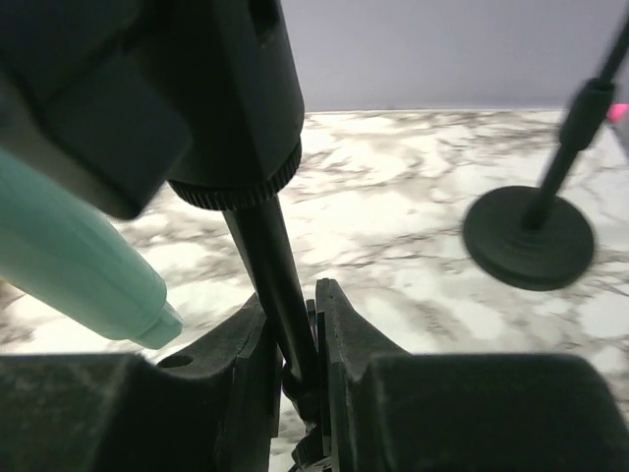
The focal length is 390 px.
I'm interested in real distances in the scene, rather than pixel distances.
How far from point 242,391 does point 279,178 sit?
0.038m

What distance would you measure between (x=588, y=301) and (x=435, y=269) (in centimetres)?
12.0

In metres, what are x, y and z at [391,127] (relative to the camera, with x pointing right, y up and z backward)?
(0.091, 0.135, -0.470)

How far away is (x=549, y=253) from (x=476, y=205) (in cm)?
7.6

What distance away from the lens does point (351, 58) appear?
456 millimetres

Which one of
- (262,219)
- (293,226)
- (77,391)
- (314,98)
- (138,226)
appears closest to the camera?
(77,391)

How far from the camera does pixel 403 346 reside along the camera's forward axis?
0.299m

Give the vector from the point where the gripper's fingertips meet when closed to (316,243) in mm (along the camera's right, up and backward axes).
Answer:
(6, 15, -222)

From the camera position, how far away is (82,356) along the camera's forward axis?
3.4 centimetres

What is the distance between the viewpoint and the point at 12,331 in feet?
1.134

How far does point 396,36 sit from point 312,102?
0.432 ft

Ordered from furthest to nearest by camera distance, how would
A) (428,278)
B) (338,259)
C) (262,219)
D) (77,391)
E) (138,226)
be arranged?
(138,226)
(338,259)
(428,278)
(262,219)
(77,391)

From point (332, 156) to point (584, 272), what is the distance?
0.889ft

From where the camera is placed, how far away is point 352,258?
35.6 cm

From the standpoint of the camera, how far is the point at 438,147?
0.437 m

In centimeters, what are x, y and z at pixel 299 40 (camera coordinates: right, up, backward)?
(-2.1, 22.9, -44.5)

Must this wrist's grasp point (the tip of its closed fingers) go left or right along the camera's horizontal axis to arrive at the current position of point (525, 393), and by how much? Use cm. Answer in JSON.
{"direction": "right", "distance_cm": 2.3}

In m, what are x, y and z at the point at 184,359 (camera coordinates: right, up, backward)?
(-0.025, -0.023, -0.074)

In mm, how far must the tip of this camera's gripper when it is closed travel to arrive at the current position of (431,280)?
212

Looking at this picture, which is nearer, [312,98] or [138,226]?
[138,226]

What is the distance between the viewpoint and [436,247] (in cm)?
35.3

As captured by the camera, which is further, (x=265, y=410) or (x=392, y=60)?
(x=392, y=60)

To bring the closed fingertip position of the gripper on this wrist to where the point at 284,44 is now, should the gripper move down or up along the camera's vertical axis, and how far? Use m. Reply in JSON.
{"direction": "up", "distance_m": 0.052}

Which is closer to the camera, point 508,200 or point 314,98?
point 508,200

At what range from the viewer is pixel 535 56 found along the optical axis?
430mm

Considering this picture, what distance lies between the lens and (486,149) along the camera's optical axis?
42.7cm

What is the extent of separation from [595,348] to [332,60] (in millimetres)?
392
